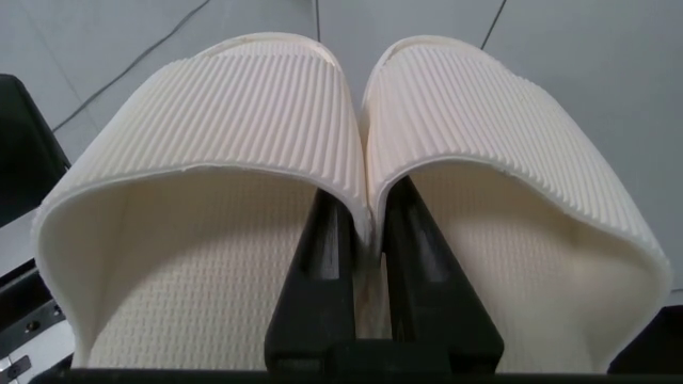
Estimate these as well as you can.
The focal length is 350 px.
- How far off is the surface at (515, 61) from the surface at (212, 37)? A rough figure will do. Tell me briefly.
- It's about 0.80 meters.
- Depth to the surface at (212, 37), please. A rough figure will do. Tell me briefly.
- It's roughly 0.96 meters from the lens.
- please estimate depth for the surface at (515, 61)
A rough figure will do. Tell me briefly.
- Close to 0.48 meters.
